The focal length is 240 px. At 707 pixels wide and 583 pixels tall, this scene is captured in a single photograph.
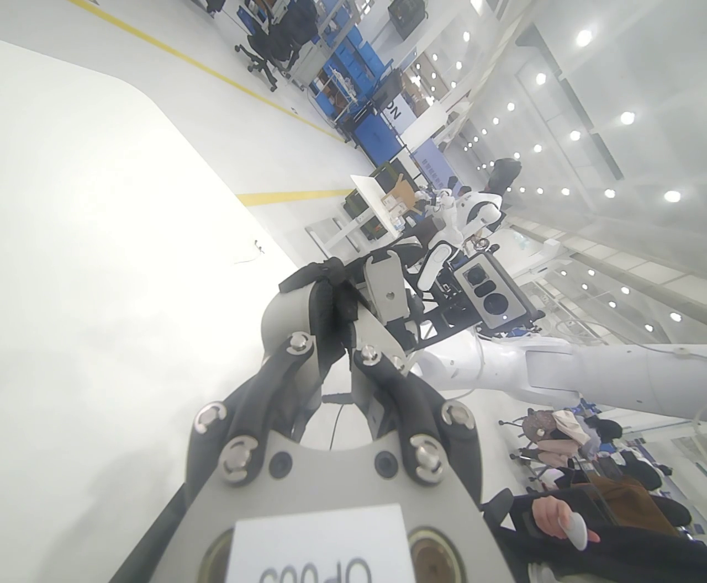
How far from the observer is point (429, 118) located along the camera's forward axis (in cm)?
533.5

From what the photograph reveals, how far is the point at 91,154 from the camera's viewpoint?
1.170ft

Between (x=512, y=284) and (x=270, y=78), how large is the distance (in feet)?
14.669

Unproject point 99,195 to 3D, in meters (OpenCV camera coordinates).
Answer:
(-0.327, -0.128, 0.335)

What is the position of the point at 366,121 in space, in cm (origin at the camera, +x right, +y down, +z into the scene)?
(54.4, -346.7, 507.0)

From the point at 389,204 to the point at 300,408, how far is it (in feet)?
7.158

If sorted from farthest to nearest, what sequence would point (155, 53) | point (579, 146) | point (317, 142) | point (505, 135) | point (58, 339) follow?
point (505, 135), point (579, 146), point (317, 142), point (155, 53), point (58, 339)

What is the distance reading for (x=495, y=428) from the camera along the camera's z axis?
3.017m

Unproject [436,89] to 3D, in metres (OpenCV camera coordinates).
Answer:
(2.158, -4.504, 5.537)

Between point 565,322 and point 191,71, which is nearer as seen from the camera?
point 191,71

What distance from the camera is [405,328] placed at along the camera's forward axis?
0.177 m

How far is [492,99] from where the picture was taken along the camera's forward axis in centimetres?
537.8

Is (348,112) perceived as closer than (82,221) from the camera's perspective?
No

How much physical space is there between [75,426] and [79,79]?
0.547 meters

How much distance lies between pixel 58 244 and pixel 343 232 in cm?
206.2

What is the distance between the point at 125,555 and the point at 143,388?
13.1 centimetres

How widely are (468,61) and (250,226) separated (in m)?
7.229

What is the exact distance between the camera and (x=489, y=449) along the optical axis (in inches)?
102.64

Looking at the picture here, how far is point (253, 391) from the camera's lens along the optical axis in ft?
0.250

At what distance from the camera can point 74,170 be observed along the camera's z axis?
327 millimetres

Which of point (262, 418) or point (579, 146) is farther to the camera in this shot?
point (579, 146)

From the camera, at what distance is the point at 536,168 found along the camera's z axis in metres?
5.475

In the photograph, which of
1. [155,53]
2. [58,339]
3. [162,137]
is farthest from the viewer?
[155,53]
